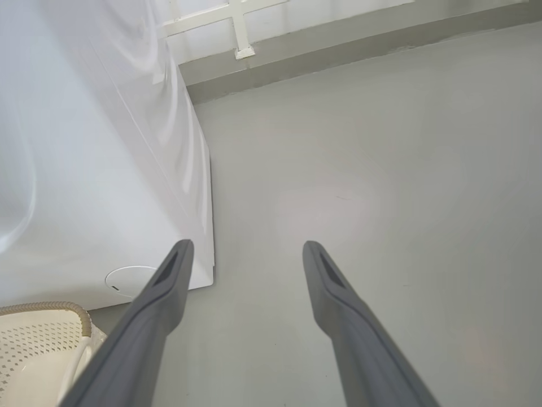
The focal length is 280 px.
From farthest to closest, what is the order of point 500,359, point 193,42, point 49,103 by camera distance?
point 193,42 > point 500,359 > point 49,103

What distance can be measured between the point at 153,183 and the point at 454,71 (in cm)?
86.9

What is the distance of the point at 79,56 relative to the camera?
0.633 ft

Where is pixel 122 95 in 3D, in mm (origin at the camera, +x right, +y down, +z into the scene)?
(-148, -108, 258)

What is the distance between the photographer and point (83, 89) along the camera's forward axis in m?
0.196

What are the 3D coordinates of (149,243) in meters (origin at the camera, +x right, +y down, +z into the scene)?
(-0.156, 0.052, 0.338)

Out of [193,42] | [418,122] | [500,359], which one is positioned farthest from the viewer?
[193,42]

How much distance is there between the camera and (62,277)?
1.175 ft

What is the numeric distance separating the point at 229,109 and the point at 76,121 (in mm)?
685

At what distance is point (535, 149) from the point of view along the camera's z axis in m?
0.544

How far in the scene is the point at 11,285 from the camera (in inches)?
13.90

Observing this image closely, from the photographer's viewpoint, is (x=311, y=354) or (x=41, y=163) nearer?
(x=41, y=163)

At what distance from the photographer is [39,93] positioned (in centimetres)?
19.0

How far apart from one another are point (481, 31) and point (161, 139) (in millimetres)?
1095

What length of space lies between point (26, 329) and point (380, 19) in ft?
4.042

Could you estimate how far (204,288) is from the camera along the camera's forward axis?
456 millimetres

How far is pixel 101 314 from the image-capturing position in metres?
0.443

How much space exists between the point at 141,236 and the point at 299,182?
1.167 feet

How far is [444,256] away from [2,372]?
71.8 centimetres

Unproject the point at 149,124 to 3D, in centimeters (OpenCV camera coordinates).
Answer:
(-14.6, -9.5, 31.6)

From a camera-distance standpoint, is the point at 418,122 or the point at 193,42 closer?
the point at 418,122

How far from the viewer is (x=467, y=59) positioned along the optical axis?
82.3cm

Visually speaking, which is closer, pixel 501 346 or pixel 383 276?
pixel 501 346
